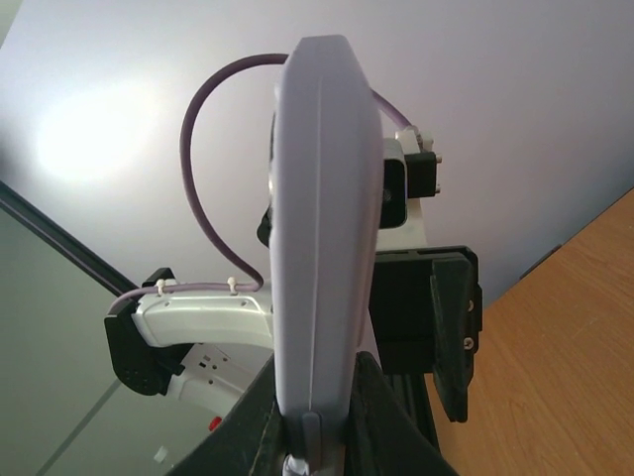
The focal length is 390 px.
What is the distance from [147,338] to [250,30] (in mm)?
490

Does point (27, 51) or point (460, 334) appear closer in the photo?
point (460, 334)

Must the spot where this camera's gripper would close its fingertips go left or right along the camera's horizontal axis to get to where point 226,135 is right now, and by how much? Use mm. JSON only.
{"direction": "left", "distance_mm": 158}

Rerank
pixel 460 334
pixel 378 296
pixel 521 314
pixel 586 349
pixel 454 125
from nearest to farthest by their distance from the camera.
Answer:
pixel 460 334, pixel 378 296, pixel 586 349, pixel 521 314, pixel 454 125

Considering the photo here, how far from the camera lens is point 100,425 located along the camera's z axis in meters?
1.031

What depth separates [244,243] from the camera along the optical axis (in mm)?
741

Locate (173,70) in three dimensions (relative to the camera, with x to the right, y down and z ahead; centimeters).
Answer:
(-24.2, -27.9, 65.1)

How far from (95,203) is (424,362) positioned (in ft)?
2.442

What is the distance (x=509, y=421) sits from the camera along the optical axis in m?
0.459

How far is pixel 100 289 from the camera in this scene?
878mm

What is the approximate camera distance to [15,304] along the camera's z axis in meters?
0.908

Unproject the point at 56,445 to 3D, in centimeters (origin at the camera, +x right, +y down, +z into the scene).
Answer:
(-71.4, 57.6, 105.5)

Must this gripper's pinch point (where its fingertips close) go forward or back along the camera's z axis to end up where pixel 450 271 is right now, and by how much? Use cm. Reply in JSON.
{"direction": "forward", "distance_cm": 9.7}

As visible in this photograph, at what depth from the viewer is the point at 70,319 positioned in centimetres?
91.9

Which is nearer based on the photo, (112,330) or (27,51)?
(112,330)

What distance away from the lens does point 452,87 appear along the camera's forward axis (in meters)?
0.621

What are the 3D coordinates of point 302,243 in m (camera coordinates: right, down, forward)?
(-0.002, 0.001, 0.055)

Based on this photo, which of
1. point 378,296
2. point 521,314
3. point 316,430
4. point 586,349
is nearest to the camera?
point 316,430

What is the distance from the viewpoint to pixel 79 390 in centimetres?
99.6

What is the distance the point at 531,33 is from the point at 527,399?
0.523 m

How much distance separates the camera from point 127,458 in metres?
1.055

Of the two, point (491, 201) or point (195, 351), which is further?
point (491, 201)

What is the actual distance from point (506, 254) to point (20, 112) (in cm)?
92.3

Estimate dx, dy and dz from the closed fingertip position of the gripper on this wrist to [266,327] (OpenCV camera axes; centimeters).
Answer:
(-4.8, 5.4, 27.0)

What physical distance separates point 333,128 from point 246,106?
64.4 centimetres

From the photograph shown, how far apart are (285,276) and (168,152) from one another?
2.343ft

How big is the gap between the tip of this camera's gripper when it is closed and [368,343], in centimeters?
13.0
